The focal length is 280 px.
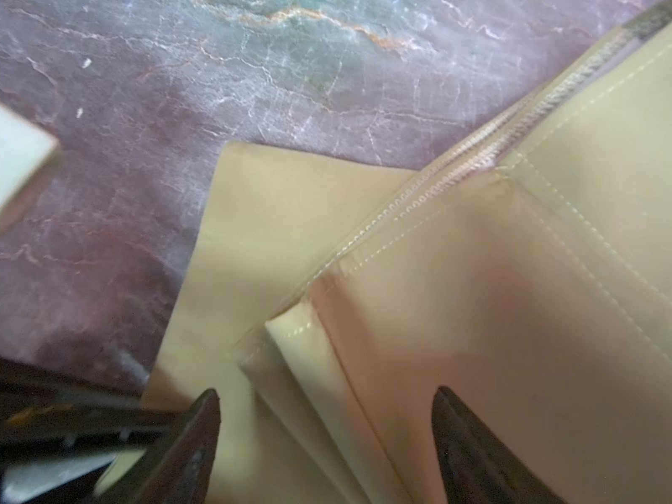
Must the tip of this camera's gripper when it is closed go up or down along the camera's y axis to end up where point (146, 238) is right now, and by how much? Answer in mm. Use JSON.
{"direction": "up", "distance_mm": 54}

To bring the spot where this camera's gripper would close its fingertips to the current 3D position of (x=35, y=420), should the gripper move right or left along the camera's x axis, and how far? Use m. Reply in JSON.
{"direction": "left", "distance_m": 0.076}

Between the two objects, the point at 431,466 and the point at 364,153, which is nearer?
the point at 431,466

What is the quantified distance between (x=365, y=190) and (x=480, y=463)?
110mm

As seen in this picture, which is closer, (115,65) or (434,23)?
(115,65)

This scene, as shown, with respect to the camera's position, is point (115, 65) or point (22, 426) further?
point (115, 65)

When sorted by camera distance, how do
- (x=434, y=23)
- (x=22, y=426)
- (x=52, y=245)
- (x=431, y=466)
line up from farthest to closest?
(x=434, y=23) > (x=52, y=245) > (x=431, y=466) > (x=22, y=426)

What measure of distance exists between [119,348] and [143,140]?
100 mm

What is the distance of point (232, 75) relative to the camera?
0.156 m

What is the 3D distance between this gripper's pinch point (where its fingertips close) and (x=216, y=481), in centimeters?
5.6

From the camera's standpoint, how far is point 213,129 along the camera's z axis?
0.490 feet

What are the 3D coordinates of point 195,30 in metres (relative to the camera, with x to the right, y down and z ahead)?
(-0.083, -0.121, 0.159)

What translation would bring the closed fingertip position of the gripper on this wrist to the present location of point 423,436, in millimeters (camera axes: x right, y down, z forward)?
(40, 20, 20)

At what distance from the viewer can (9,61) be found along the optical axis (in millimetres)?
146

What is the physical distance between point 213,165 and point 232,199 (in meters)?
0.022

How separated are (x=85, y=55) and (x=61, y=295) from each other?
12.6 cm

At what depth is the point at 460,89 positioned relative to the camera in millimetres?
165

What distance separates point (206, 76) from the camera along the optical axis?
0.506 feet

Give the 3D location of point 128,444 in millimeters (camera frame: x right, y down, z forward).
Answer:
(-67, 58, 90)

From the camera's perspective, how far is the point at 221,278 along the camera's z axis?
13.0cm

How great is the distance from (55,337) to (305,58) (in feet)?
0.607

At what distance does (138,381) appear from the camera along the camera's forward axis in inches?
4.95

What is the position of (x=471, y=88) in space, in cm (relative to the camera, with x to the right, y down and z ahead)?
(7.8, -8.8, 16.6)

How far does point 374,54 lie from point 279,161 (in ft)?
0.276

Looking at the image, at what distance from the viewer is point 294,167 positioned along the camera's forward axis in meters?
0.147

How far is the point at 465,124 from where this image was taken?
16.1 cm

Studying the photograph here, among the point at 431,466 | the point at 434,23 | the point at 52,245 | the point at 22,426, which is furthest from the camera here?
the point at 434,23
